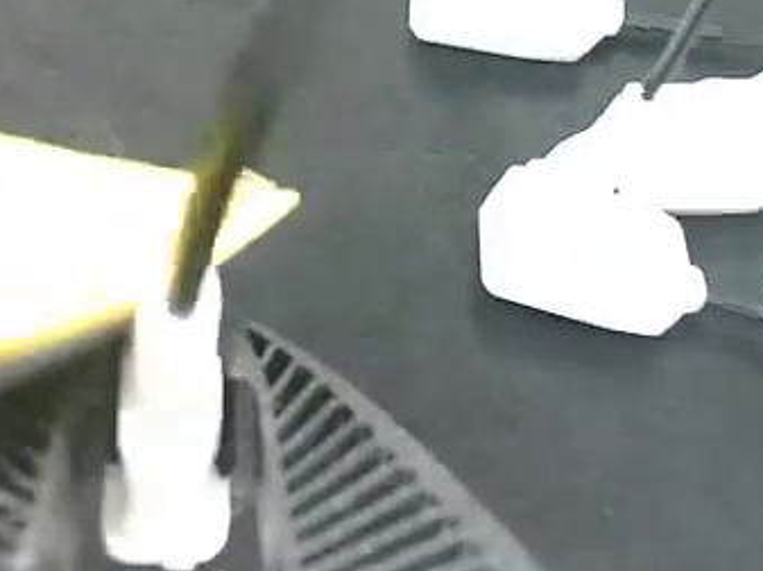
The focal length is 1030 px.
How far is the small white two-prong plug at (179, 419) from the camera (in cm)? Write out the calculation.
Real span ≈ 1.2 cm
Edges: (117, 422), (223, 418)
Span in pixels = √((223 − 117)² + (422 − 418)²) = 106 px
Depth = focal length × real span ÷ span in pixels = 1030 × 1.2 ÷ 106 = 11.7 cm
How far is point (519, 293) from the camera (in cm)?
25.0
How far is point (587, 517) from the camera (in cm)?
24.9
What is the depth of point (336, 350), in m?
0.25
